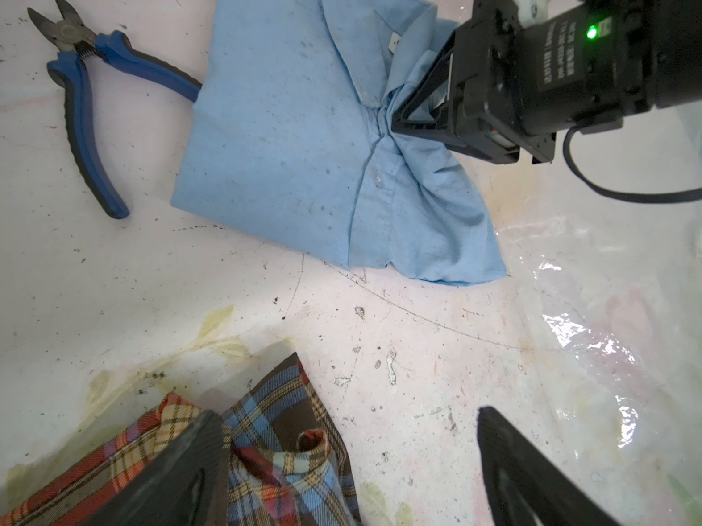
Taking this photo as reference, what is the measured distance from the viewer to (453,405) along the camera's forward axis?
246mm

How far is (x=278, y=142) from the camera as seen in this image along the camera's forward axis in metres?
0.22

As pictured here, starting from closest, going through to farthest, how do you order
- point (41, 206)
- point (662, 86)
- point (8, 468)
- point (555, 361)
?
point (662, 86) → point (8, 468) → point (41, 206) → point (555, 361)

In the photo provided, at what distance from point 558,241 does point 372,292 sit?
8.12 inches

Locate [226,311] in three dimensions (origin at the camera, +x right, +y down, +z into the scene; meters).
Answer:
(-0.089, 0.032, 0.214)

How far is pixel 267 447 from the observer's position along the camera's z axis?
172 millimetres

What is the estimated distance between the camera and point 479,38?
0.512 ft

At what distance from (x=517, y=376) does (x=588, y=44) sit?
0.23 meters

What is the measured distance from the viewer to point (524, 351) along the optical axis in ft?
0.89

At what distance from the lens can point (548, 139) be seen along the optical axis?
200 mm

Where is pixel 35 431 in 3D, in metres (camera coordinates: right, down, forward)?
(-0.185, 0.093, 0.177)

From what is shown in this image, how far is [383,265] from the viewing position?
239mm

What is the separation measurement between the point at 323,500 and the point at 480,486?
0.17m

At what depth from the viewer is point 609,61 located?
13.3cm

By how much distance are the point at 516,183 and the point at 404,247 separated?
154 millimetres

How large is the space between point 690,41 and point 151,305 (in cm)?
30.1

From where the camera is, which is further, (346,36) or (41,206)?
(346,36)

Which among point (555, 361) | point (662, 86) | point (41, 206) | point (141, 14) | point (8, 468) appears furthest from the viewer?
point (555, 361)

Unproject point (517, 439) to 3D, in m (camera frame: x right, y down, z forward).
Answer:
(0.043, 0.043, 0.079)

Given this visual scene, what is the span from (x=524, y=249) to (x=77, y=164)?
1.194 feet

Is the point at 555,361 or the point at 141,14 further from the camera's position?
the point at 555,361

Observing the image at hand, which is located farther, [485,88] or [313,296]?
[313,296]

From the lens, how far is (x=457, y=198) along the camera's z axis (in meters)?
0.23
